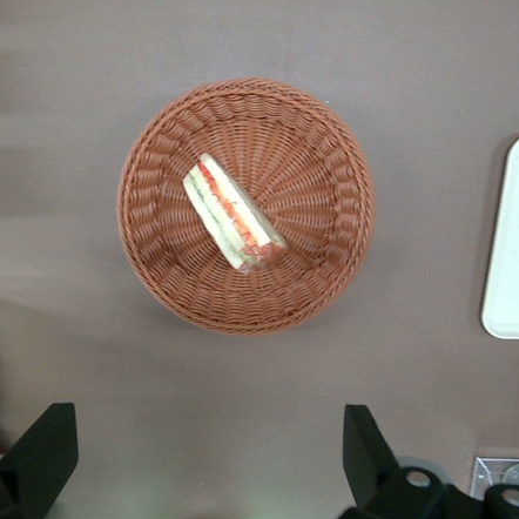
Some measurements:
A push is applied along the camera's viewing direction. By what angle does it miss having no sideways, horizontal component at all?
13 degrees.
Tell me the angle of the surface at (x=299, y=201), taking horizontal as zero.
2 degrees.
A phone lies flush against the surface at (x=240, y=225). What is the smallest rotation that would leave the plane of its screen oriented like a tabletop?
38 degrees.
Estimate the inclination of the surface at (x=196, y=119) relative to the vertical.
32 degrees.
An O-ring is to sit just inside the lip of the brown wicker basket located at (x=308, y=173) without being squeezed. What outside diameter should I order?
27.6 centimetres.
